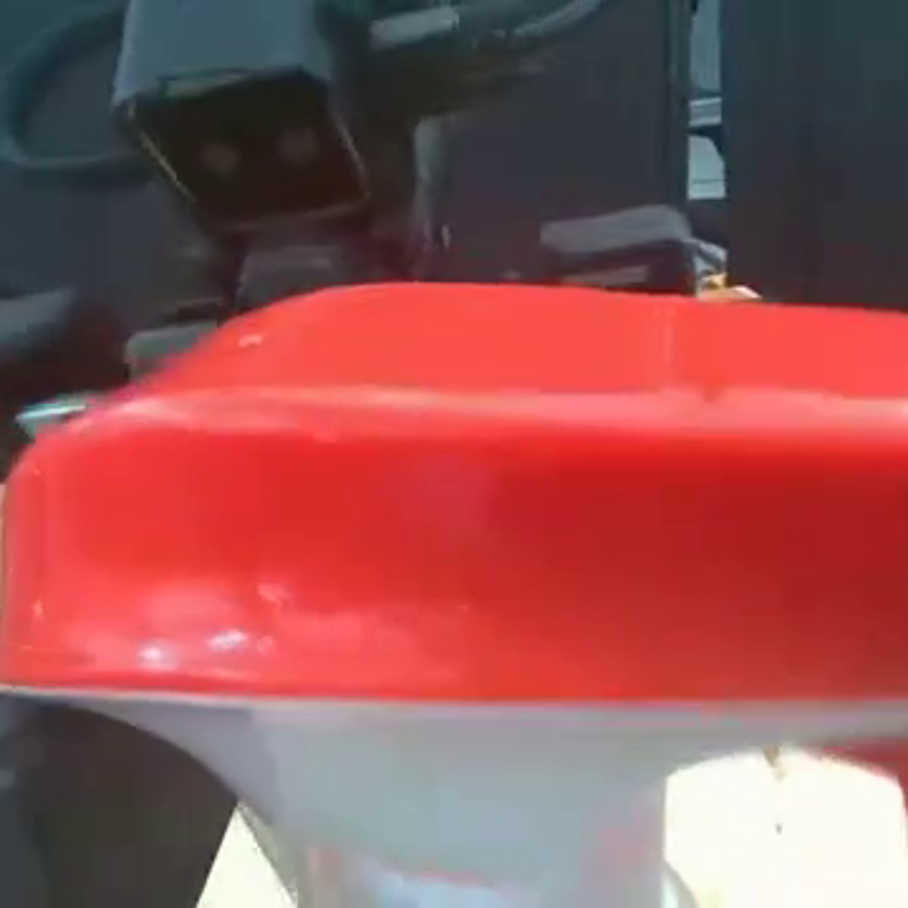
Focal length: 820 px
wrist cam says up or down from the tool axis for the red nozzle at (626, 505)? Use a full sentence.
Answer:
In image space, the end effector points at the red nozzle at (626, 505) after moving up.
